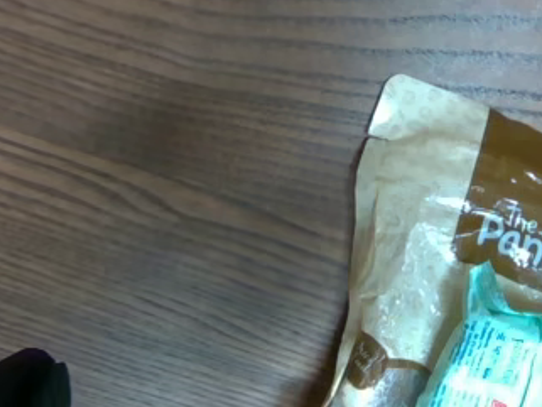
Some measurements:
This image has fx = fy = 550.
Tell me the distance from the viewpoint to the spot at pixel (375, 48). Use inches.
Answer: 8.5 inches.
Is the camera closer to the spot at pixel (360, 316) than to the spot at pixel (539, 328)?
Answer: No.
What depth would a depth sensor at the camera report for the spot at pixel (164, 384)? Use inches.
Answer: 10.3 inches.
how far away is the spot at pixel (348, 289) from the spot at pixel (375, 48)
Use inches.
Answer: 4.1 inches.
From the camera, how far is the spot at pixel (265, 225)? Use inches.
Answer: 9.4 inches.
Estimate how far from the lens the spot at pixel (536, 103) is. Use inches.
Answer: 8.4 inches.
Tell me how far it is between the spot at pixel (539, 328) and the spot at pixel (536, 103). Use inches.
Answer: 3.6 inches.
